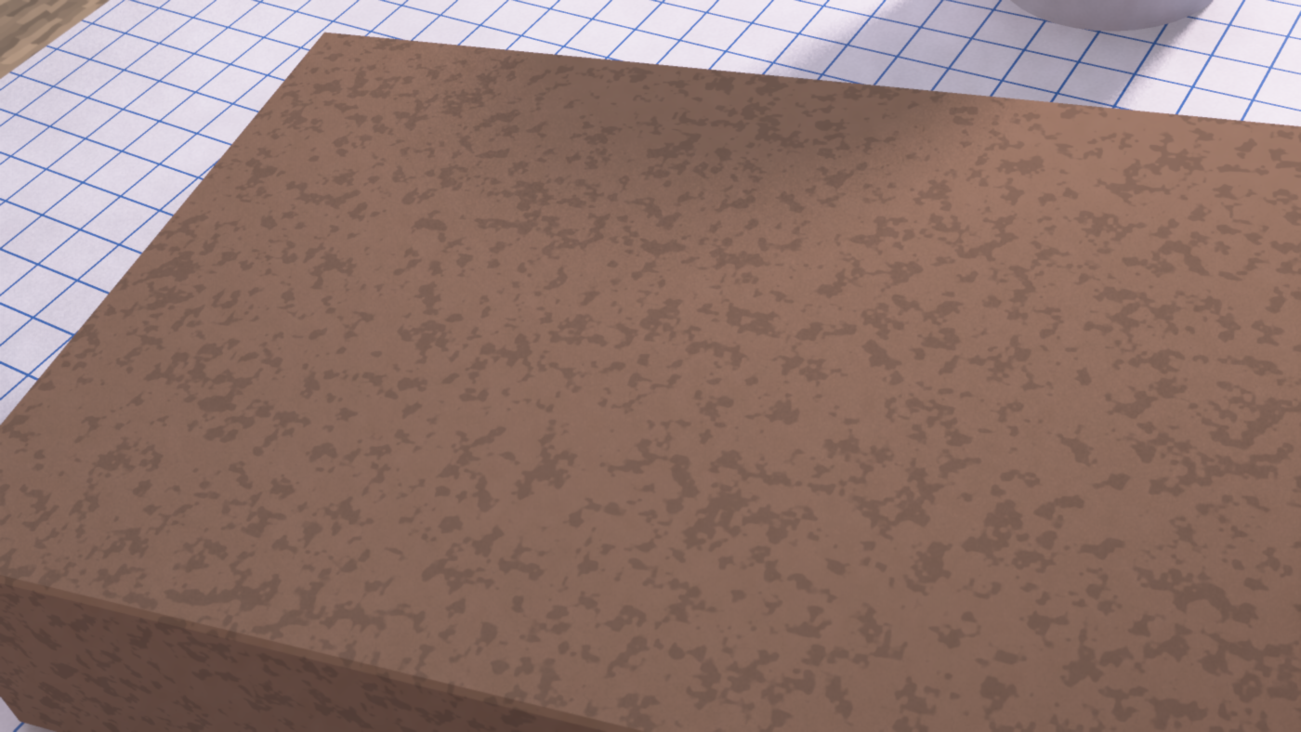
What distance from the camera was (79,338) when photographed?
0.807 ft

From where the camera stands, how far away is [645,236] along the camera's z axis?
0.809 feet

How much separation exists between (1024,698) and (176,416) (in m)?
0.13

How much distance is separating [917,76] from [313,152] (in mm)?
143

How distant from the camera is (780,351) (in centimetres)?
22.4

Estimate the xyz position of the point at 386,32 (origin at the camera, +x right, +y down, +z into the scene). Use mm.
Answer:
(-67, -84, 386)

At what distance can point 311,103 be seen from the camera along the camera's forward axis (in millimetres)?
285

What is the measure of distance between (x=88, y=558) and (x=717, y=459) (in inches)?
3.49

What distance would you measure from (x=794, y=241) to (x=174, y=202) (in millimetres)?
169

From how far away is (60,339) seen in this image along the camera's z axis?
31.7 centimetres

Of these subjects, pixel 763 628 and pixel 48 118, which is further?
pixel 48 118

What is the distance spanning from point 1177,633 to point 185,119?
272 millimetres

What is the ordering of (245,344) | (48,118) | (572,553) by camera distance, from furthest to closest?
(48,118) > (245,344) > (572,553)

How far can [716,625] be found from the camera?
7.55 inches

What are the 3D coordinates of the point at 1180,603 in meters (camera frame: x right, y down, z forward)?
(0.065, 0.029, 0.186)

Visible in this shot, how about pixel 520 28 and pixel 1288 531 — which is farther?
pixel 520 28

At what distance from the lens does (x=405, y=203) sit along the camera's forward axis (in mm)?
260

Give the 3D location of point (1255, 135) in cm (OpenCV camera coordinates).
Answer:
(9.7, -3.7, 24.6)

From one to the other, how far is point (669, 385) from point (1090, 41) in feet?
0.57

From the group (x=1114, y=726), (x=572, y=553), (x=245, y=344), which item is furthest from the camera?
(x=245, y=344)

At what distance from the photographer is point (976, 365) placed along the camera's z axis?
0.714ft

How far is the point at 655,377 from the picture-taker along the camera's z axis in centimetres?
22.4

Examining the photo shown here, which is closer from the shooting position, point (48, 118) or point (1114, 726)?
point (1114, 726)
